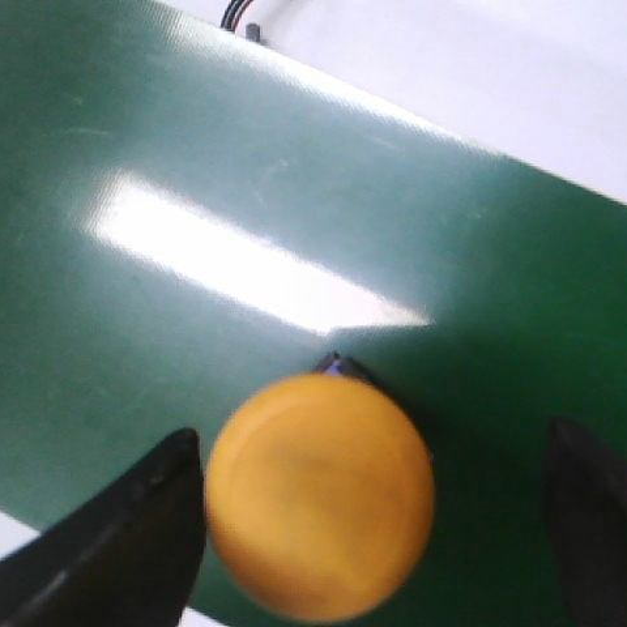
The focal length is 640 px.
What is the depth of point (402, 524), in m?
0.092
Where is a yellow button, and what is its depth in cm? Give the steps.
Position in the image: (319, 483)
Edges: (207, 497), (433, 497)
Apparent span = 433 − 207 = 226 px
Physical span ≈ 3.3 cm
Distance from the camera = focal length × physical span ÷ apparent span = 640 × 3.3 ÷ 226 = 9.3 cm
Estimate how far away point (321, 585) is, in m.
0.089
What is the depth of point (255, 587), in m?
0.092
